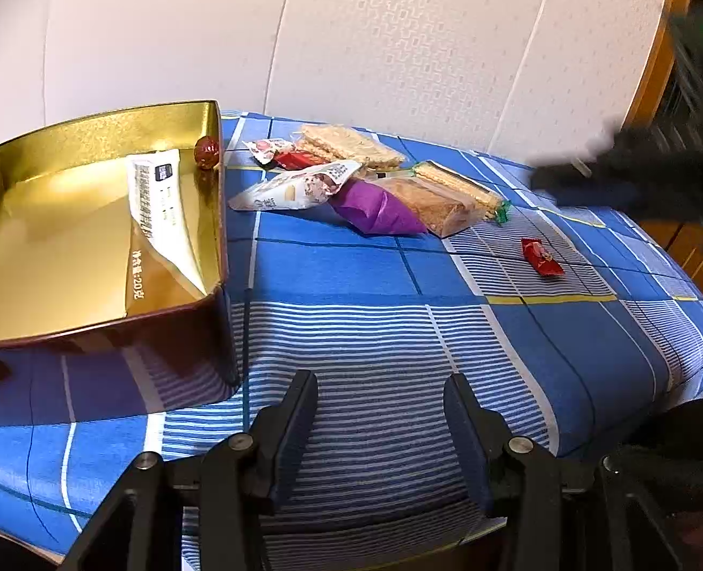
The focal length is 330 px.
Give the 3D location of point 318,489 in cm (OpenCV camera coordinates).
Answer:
(-1.3, 7.0, 9.8)

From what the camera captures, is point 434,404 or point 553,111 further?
point 553,111

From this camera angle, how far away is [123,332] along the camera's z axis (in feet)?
0.248

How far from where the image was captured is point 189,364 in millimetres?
96

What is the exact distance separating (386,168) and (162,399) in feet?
0.877

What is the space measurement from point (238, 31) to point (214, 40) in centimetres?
3.6

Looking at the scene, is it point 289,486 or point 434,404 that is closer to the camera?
point 289,486

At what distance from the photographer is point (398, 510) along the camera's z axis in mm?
100

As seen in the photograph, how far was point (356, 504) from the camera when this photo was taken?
0.321 ft

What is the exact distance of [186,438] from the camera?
3.96 inches

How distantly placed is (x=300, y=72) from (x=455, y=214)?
0.335 m

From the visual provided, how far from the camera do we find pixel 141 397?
0.096 meters

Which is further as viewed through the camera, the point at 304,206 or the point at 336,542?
the point at 304,206

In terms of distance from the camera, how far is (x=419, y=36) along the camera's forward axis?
0.377 m

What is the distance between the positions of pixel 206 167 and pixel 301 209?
9.0 cm

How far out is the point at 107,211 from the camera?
0.188m

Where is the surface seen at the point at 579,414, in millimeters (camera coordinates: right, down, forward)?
(120, 70, 135)
